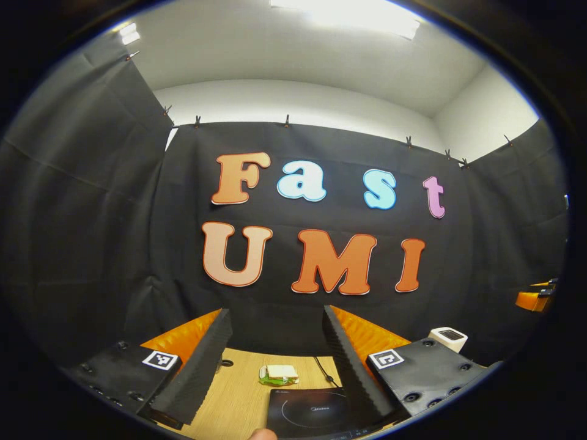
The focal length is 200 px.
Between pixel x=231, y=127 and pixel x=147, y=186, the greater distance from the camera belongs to pixel x=231, y=127.
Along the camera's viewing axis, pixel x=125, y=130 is 18.0 inches out.
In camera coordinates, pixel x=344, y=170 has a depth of 32.3 inches.
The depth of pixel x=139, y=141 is 22.3 inches.
